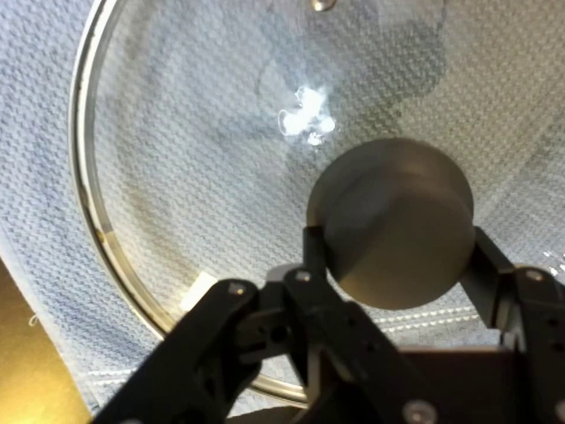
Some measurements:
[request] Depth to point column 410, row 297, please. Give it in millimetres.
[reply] I'd estimate 151 mm.
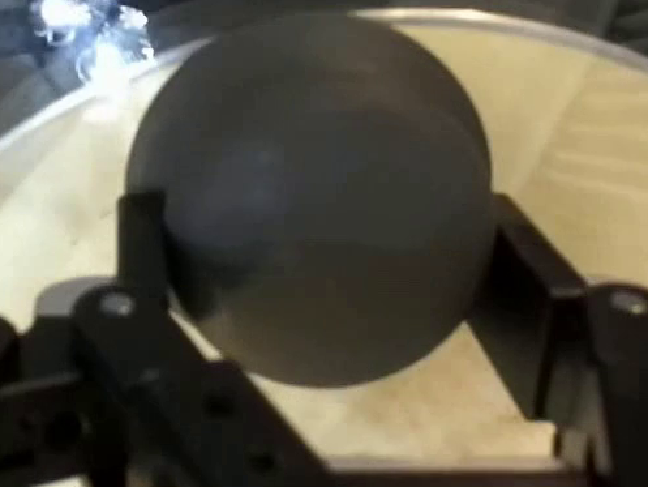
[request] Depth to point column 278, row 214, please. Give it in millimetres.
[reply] I'd estimate 147 mm.
